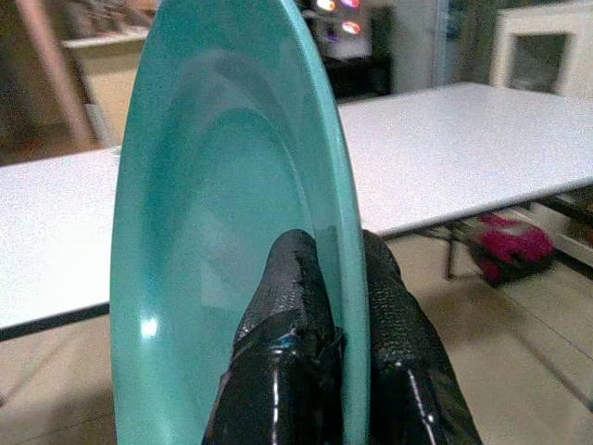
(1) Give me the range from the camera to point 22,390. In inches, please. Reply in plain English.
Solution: Close to 41.2 in.
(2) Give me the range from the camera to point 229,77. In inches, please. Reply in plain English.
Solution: Close to 4.9 in.
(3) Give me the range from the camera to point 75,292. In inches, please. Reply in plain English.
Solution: Close to 14.6 in.
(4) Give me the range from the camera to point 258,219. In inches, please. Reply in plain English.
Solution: Close to 4.8 in.
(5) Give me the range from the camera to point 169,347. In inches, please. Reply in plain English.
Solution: Close to 7.6 in.
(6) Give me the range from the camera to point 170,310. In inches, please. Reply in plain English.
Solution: Close to 7.7 in.
